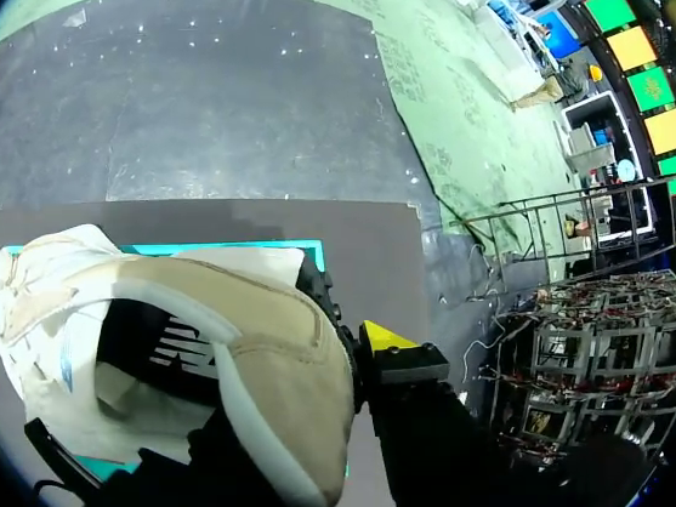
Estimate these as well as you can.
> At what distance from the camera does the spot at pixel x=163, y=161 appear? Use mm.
The camera is 912 mm from the spot at pixel x=163, y=161.
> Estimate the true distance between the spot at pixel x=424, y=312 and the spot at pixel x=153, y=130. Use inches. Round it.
About 52 in, straight-line.
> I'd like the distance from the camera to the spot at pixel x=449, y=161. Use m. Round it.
It's 1.74 m away.
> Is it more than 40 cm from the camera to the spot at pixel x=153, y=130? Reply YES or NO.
YES
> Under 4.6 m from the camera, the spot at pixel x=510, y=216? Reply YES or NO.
YES
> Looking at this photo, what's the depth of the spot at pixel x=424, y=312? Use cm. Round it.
Around 49 cm.
